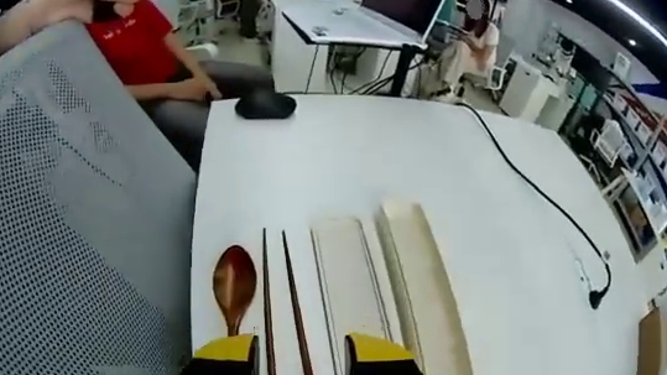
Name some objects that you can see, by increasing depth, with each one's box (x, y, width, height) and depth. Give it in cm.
- brown wooden spoon: [213, 245, 44, 92]; 22.8 cm
- black computer mouse: [235, 89, 62, 31]; 39.2 cm

